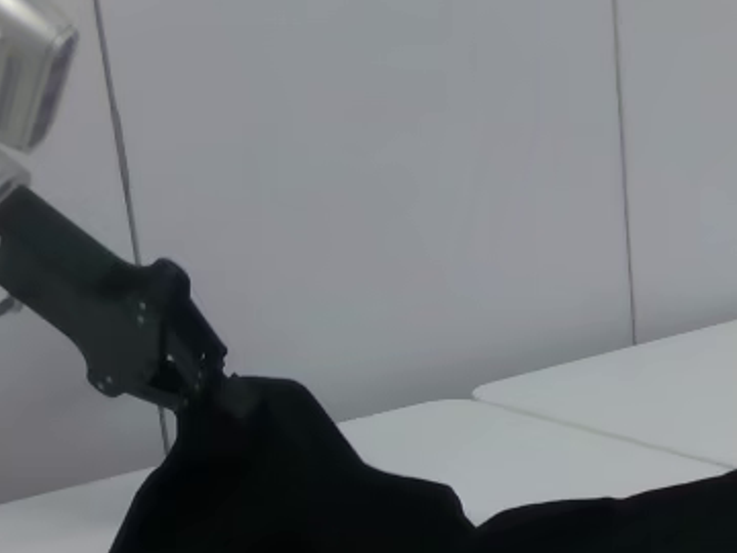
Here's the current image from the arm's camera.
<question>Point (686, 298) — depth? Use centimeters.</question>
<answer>103.1</answer>
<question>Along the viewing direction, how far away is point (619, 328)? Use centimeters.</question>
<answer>100.8</answer>
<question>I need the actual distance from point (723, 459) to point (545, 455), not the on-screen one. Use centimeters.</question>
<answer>9.8</answer>
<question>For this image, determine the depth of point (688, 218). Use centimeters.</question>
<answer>102.2</answer>
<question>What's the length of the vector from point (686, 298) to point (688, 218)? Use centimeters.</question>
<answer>6.5</answer>
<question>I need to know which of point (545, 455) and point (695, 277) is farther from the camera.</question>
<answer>point (695, 277)</answer>
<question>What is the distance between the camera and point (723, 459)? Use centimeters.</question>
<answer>66.8</answer>
